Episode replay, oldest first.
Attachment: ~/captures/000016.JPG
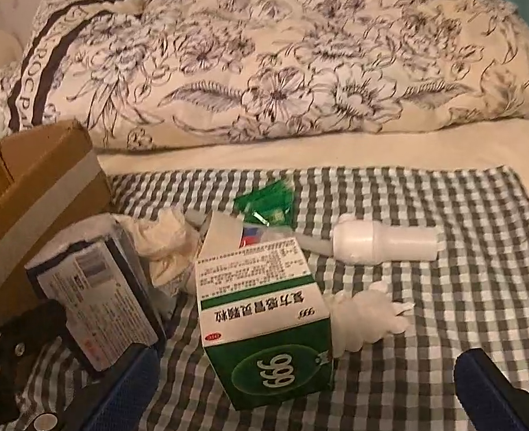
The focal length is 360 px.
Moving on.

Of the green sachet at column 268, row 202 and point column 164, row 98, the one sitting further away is point column 164, row 98.
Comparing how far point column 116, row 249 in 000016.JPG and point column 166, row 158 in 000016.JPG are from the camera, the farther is point column 166, row 158 in 000016.JPG.
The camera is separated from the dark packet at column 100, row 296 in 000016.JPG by 0.264 meters.
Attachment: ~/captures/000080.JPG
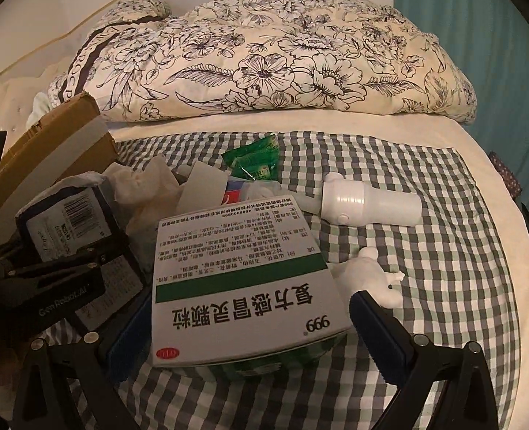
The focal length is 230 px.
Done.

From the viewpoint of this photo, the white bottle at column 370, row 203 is 0.183 meters away.
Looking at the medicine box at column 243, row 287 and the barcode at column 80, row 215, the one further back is the barcode.
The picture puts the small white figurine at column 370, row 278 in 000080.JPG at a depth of 0.145 meters.
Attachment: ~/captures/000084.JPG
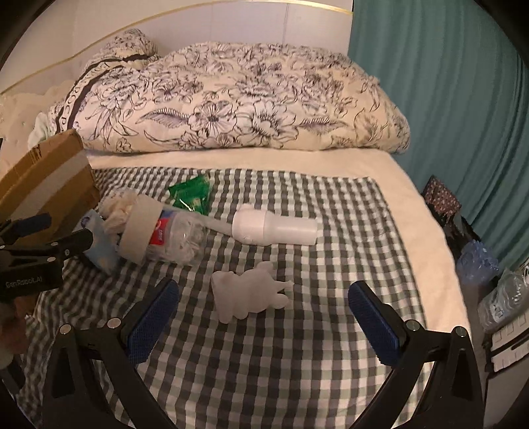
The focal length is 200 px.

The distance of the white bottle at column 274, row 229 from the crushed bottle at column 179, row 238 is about 0.105 meters.
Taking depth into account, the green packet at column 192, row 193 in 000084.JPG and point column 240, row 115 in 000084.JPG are 0.213 meters apart.
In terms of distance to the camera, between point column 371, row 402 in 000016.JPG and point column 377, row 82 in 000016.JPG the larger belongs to point column 377, row 82 in 000016.JPG.
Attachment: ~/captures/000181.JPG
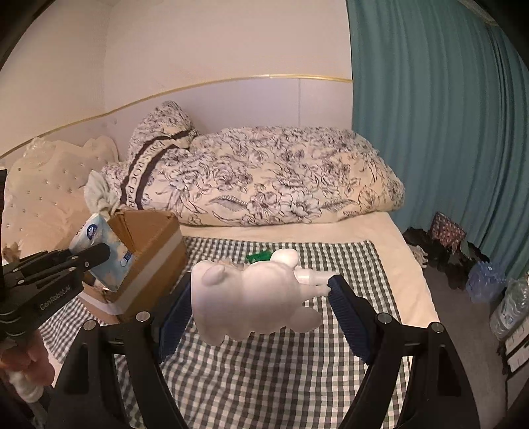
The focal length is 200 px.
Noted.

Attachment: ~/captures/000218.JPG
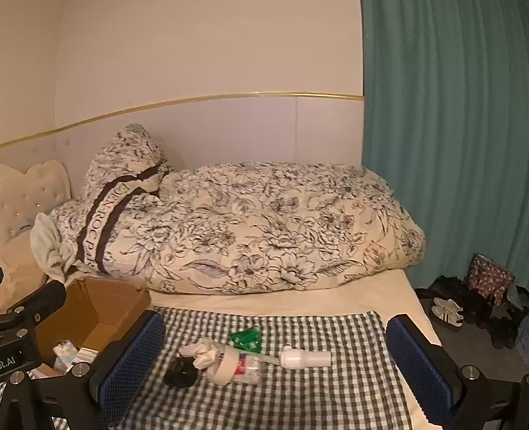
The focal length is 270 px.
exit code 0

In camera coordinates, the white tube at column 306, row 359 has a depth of 0.452 meters.
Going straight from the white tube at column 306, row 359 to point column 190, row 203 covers 0.574 meters.
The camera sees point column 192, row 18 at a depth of 1.131 meters.
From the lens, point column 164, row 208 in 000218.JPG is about 0.797 meters away.
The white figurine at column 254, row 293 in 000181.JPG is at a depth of 0.103 meters.
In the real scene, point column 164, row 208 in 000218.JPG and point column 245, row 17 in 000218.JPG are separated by 1.065 meters, point to point.
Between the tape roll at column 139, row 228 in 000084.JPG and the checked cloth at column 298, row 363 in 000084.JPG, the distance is 0.203 meters.
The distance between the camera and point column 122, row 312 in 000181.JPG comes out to 0.267 meters.
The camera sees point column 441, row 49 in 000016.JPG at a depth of 0.481 meters.
